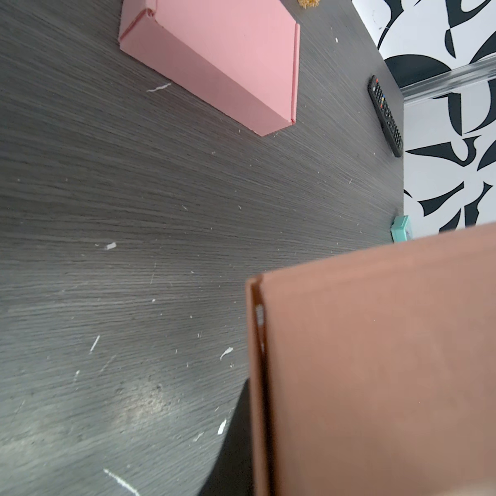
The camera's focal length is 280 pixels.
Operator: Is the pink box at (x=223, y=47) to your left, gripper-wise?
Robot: yes
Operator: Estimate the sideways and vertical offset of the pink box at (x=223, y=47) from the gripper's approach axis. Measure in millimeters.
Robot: left 30 millimeters, up 113 millimeters
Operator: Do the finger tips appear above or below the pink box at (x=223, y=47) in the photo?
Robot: below
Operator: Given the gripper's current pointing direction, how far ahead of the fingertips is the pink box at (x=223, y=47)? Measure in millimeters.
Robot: about 183 millimeters
